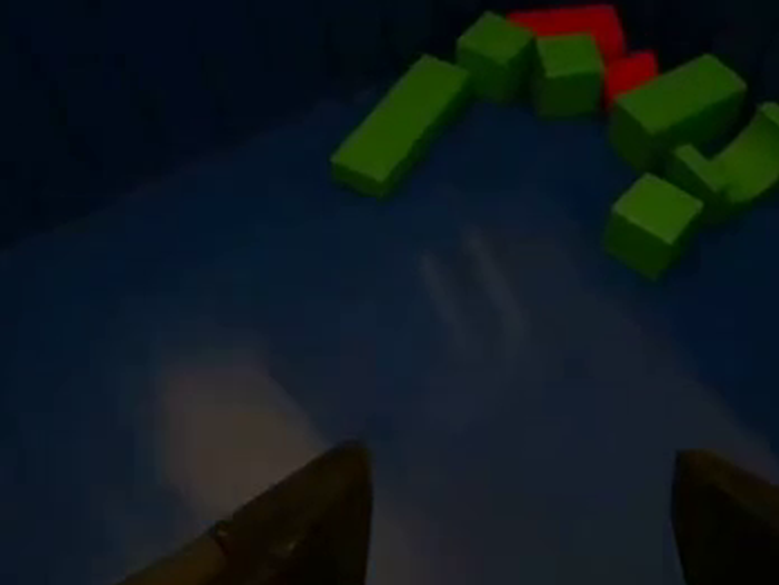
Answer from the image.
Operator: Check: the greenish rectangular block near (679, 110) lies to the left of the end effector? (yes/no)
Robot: No.
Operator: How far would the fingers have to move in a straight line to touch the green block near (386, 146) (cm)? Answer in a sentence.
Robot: I'd put it at 27.3 centimetres.
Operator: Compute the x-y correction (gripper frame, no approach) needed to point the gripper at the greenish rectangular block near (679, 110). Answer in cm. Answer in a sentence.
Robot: Move the gripper 10.0 centimetres right and 4.3 centimetres up.
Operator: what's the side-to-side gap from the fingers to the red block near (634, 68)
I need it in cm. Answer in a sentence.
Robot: That's 8.6 centimetres right.
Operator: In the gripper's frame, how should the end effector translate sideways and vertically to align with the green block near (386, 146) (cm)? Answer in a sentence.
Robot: The in-plane displacement from the gripper axis to the green block near (386, 146) amounts to 4.2 centimetres left and 2.6 centimetres up.
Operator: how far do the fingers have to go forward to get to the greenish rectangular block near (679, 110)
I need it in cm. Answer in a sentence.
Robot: That'd be 27.2 centimetres.
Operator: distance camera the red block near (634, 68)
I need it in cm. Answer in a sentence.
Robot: I'd estimate 37.9 centimetres.
